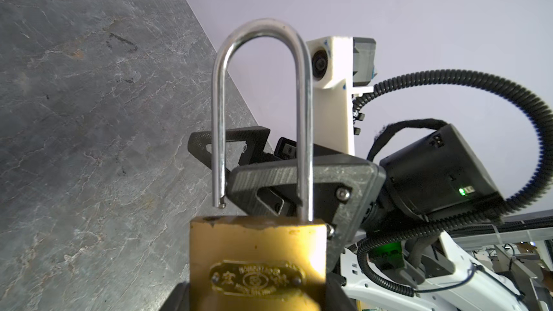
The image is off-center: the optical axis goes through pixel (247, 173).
how far is the padlock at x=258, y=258 from the camera along each axis (x right, y up, z backward)? give three numbers in m.
0.002, -0.031, -0.083
Give me the signed offset of the embossed oval nameplate from the camera along each of the axes x right, y up, z backward, in m.
0.007, -0.038, -0.082
